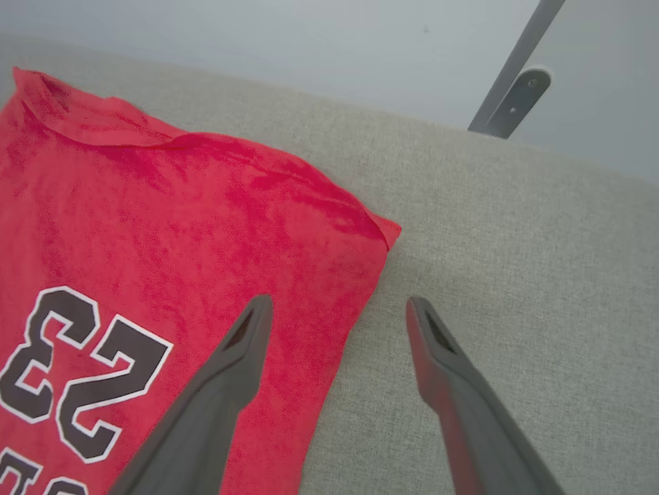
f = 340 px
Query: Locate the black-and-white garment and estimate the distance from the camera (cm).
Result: Not in this picture.
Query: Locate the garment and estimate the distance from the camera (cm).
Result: 123,227, 23.9 cm
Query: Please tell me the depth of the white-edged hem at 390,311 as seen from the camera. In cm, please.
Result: Can't see any white-edged hem.
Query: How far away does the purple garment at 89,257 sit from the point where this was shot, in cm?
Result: Not visible.
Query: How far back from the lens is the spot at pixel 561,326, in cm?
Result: 23.0
